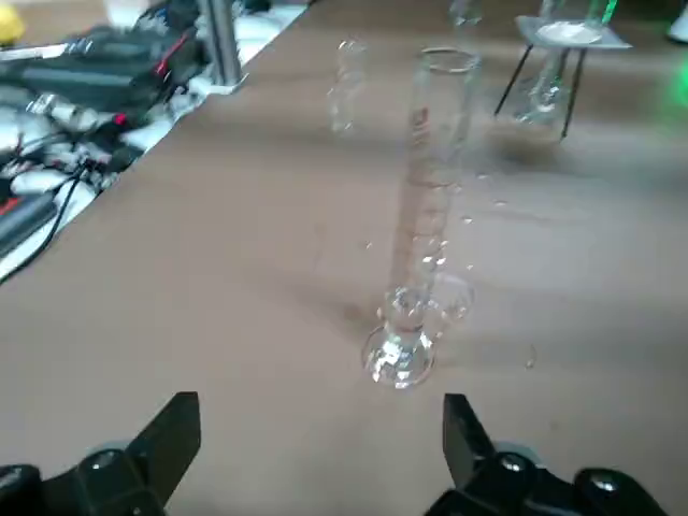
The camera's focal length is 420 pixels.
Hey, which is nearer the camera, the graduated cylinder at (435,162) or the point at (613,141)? The graduated cylinder at (435,162)
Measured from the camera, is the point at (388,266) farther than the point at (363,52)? No
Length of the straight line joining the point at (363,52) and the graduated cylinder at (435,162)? About 0.804 m
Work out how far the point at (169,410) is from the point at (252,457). About 0.194 m
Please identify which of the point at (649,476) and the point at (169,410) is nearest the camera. The point at (169,410)
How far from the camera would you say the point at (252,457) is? About 0.293 m
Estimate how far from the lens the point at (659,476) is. About 0.287 m
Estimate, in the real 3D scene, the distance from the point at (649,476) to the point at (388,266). About 0.265 m
